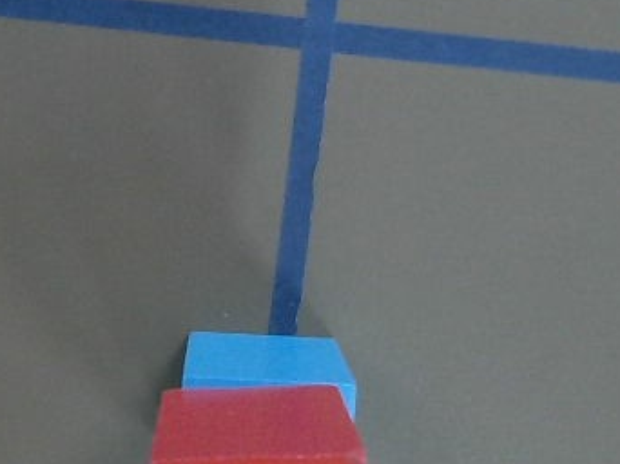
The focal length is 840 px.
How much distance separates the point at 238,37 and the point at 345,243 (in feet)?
0.245

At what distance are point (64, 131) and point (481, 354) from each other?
0.504 ft

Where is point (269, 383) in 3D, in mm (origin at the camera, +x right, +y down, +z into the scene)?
(-12, 43, 239)

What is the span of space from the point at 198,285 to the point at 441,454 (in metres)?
0.099

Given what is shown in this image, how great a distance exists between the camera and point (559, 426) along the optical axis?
0.292 meters

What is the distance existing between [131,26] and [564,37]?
5.45 inches

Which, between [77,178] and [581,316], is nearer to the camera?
[77,178]

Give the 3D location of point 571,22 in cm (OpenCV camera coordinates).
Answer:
(8.4, -6.7, 27.7)

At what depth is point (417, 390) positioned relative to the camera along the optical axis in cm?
28.3

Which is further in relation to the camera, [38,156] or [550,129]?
[550,129]

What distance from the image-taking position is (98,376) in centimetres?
27.1

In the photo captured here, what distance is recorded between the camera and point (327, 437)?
19.8 centimetres

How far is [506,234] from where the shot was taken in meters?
0.281

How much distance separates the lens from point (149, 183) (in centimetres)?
26.5

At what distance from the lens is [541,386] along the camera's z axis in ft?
0.948

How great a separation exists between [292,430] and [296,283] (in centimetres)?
7.9

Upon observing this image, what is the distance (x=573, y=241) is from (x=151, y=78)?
5.80 inches

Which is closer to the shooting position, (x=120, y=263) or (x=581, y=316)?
(x=120, y=263)

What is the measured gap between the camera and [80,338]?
0.880 ft

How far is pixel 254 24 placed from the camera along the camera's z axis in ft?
0.864

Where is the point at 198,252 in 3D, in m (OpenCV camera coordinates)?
(-0.036, 0.007, 0.270)
